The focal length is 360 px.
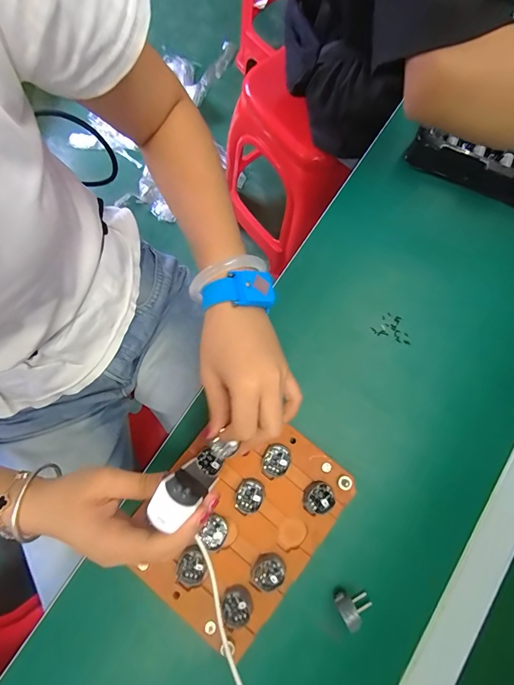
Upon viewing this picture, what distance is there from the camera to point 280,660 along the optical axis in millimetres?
307

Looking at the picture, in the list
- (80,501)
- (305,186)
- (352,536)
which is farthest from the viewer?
(305,186)

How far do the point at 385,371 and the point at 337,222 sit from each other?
7.36 inches

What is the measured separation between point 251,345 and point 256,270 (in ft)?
0.20

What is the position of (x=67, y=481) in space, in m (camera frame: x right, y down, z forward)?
(-0.140, 0.103, 0.265)

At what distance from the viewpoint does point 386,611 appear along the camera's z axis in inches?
12.64

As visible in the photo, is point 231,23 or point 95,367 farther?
point 231,23

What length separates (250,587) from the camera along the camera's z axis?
32.0 centimetres

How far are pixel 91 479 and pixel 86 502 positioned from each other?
1.5cm

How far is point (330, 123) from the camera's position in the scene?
61.6 centimetres

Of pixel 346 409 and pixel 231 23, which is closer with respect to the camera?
pixel 346 409

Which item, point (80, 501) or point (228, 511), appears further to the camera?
point (228, 511)

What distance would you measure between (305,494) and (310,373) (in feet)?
0.40

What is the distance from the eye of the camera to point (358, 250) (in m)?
0.43

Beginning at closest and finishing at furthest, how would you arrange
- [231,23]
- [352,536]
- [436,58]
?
[436,58] < [352,536] < [231,23]

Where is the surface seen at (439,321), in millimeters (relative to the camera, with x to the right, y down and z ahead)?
(205, -23, 404)

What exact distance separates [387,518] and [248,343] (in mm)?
238

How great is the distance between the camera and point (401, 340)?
0.39 meters

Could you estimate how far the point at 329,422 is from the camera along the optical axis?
38.2cm

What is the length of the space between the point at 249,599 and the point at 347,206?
423 millimetres

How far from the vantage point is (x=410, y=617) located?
0.32m

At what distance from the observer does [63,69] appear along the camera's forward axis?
18.8 centimetres

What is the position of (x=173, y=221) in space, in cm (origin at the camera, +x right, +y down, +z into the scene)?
(-27.0, -39.0, 115.9)
